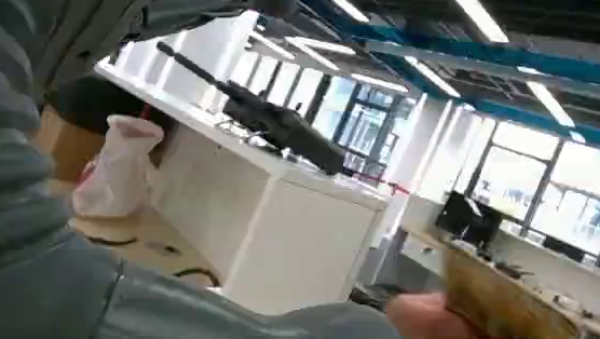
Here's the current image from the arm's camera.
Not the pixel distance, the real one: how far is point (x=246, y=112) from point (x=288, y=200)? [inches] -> 7.0
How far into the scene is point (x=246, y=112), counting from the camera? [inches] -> 26.3
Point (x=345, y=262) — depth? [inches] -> 24.3
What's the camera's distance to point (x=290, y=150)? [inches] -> 25.0
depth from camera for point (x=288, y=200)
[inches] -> 21.5
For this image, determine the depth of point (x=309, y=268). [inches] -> 23.1
